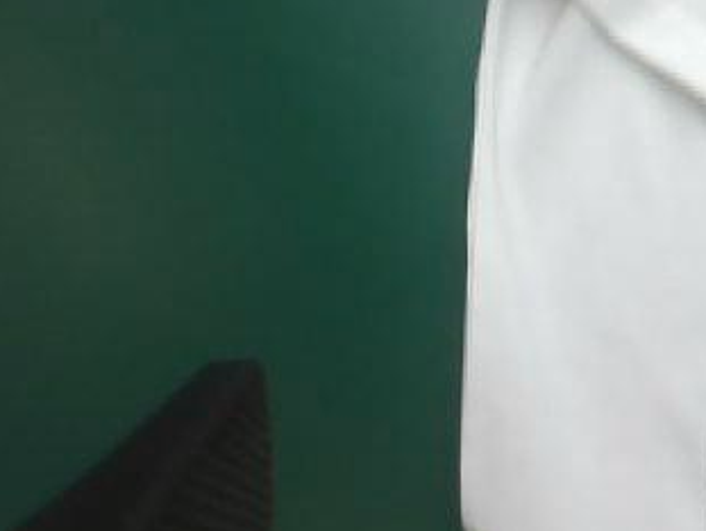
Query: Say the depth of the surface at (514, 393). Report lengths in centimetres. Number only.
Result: 34.7
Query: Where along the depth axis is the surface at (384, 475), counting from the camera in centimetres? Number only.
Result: 35.9
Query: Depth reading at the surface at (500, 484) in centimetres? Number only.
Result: 34.6
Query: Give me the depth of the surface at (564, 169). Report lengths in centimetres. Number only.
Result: 35.5
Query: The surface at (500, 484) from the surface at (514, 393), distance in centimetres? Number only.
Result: 2.7
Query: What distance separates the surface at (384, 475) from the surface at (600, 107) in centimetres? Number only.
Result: 13.5
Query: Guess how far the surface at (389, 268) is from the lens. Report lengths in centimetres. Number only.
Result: 36.8
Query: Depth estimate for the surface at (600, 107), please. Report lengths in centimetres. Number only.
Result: 35.4
